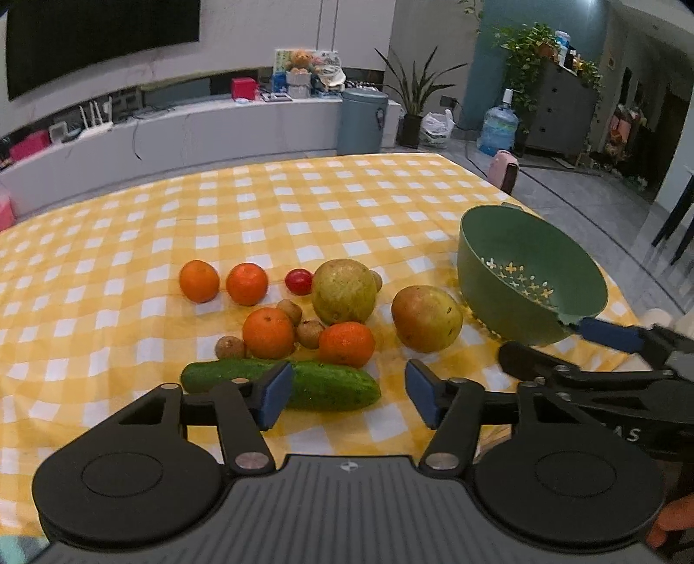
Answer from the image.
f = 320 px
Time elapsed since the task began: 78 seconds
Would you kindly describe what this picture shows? A gripper faces a table with a yellow and white checked cloth, on which there are assorted fruits, a cucumber, some small brown round items and a green colander, with a living space in the background.
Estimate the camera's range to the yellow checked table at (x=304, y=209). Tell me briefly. In camera coordinates, the yellow checked table at (x=304, y=209) has a depth of 47.5 cm.
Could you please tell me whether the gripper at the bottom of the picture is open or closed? The gripper is open.
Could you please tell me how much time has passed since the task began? 78 seconds have passed since the task began.
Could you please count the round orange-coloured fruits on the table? There are four round orange-coloured fruits.
